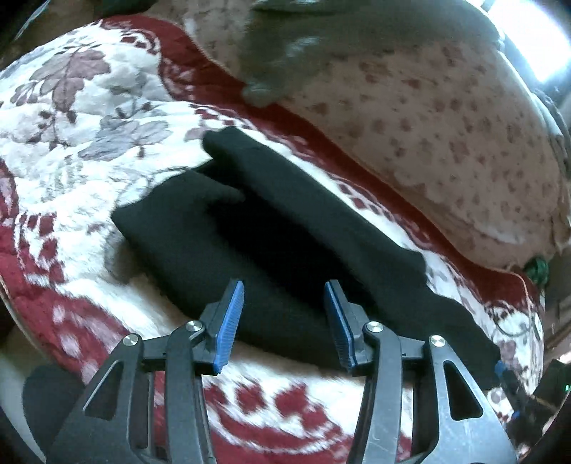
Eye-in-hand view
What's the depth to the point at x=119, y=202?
~16.0 cm
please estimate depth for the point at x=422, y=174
~37.7 cm
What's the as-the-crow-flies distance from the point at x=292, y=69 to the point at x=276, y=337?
~40.0 cm
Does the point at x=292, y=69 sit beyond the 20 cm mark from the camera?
yes
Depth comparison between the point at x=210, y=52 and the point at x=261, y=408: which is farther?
the point at x=210, y=52
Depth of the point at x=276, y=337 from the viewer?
~13.8 cm
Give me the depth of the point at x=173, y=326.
~13.1 cm
